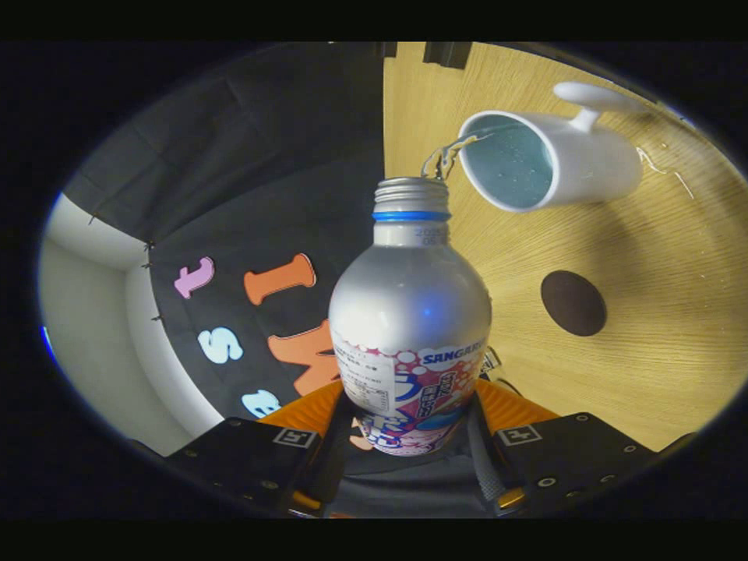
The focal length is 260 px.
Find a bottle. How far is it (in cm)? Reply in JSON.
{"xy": [409, 310], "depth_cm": 7.8}
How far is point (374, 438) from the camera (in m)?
0.116
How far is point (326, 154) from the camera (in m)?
0.648
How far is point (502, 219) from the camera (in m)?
0.223
